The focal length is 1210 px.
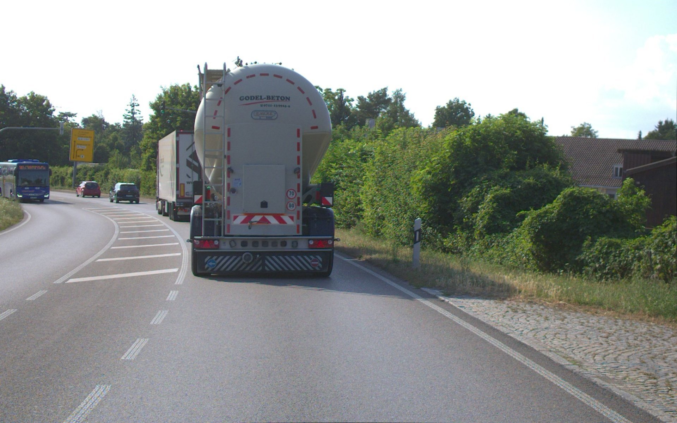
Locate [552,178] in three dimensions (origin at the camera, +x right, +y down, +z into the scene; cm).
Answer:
(510, -68, 2843)

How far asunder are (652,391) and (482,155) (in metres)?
20.1

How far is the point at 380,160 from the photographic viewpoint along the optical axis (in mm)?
43326

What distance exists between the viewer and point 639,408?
8885mm

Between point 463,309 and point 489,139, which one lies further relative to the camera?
point 489,139

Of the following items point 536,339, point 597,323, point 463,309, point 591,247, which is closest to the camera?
point 536,339

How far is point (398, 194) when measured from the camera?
34.7 metres

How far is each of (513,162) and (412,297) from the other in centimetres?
1272

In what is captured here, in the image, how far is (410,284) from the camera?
2051cm

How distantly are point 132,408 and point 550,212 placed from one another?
16.0 meters

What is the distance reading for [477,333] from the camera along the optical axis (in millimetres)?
13430

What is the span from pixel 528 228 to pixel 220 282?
9680mm

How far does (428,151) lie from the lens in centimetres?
3224

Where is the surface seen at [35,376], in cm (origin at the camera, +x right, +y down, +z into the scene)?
(-246, 137, 987)

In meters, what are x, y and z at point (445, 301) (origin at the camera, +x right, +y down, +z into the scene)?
(1.58, 1.34, 17.37)

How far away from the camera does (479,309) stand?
16170 millimetres

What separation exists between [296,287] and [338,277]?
8.67 ft

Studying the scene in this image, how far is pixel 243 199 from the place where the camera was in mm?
20727

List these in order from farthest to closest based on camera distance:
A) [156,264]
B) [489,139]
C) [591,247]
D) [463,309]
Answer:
[489,139] > [156,264] > [591,247] > [463,309]

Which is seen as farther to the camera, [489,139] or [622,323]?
[489,139]

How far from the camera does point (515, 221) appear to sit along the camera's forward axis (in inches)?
1086

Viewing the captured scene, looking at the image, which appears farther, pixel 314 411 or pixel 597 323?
pixel 597 323

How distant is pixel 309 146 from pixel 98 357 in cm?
1043
